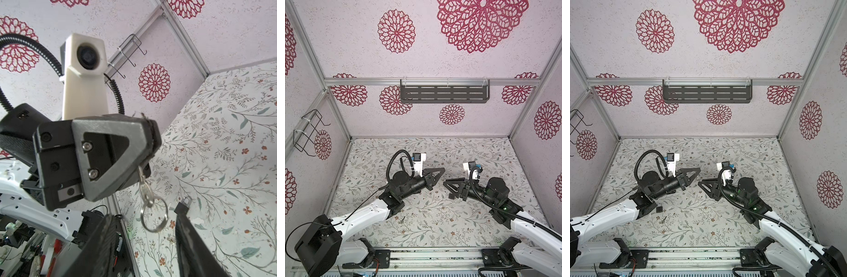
With a tolerance of 3 centimetres, is the gripper pointed at the silver key at 144,189?
(A) No
(B) Yes
B

How far forward of the tool tip is the small black padlock at 182,208, along the tool axis?
(A) 34.9 centimetres
(B) 21.0 centimetres
B

In the approach direction, what's the distance between the fingertips and the silver key at 144,189?
1.3 centimetres

L/R offset to the small black padlock at 182,208 from the tips?
(A) right: 9.7 centimetres
(B) left: 9.7 centimetres
A

